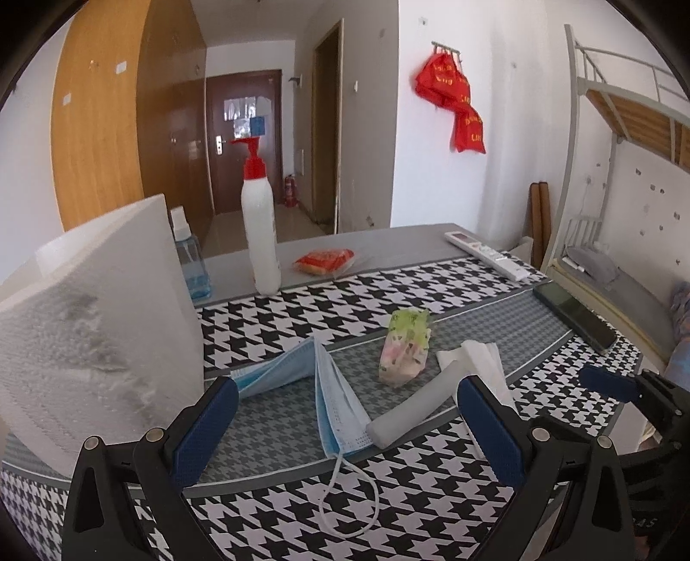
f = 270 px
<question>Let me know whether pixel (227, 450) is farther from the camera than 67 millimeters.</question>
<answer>yes</answer>
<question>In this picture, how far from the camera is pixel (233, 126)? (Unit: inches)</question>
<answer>Roughly 105.2 inches from the viewpoint.</answer>
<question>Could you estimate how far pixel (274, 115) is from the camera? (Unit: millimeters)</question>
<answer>Close to 2782 millimeters.</answer>
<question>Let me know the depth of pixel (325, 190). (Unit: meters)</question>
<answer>2.595 meters or so.</answer>
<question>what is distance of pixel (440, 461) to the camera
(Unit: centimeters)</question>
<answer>Looks like 15.8 centimeters.</answer>
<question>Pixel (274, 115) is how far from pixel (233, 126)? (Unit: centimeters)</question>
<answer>Around 54.9 centimeters, point to point.</answer>
